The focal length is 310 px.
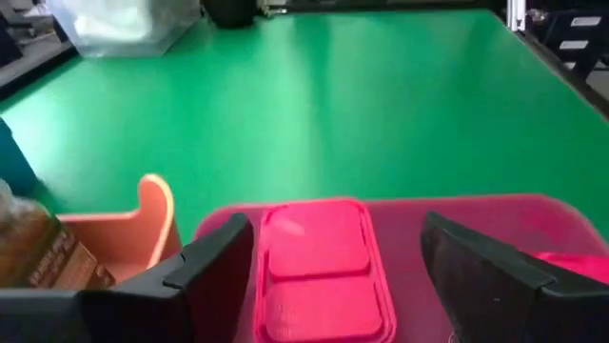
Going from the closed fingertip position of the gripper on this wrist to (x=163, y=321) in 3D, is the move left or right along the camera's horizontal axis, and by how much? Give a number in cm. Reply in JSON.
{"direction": "left", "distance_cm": 3.4}

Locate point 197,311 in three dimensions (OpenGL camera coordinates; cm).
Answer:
(-2.3, -2.8, -6.3)

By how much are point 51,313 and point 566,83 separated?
20.28 inches

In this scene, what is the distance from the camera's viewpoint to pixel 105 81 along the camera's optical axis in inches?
17.39

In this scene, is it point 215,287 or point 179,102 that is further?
point 179,102

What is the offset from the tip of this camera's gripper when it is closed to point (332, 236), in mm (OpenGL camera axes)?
(0, -7, -19)

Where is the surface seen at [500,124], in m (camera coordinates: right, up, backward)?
(0.206, 0.054, -0.328)

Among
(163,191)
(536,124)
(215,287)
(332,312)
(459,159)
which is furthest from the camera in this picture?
(536,124)

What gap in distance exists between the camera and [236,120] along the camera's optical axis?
13.86 inches

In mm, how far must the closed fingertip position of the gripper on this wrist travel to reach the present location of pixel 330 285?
23

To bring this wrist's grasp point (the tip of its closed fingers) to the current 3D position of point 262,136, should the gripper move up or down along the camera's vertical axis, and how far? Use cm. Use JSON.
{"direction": "up", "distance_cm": 5.9}

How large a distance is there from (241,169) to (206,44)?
1.120 feet

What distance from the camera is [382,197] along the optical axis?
258 millimetres

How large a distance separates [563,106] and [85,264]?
1.550 ft

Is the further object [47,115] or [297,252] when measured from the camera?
[47,115]

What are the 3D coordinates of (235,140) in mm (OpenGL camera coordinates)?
(-76, 36, -324)

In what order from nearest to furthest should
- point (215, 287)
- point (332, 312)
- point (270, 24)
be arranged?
point (215, 287)
point (332, 312)
point (270, 24)

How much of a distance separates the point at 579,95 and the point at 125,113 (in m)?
0.55

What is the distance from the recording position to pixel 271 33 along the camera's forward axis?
1.799ft

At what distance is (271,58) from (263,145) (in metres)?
0.22

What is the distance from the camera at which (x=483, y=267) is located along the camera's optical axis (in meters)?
0.07

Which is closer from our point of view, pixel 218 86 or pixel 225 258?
pixel 225 258

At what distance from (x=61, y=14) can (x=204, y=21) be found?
9.21 inches

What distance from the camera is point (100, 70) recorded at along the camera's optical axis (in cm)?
47.0

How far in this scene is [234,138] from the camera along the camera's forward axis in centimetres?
32.6

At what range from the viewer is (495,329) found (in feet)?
0.23

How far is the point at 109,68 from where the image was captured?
47.5 centimetres
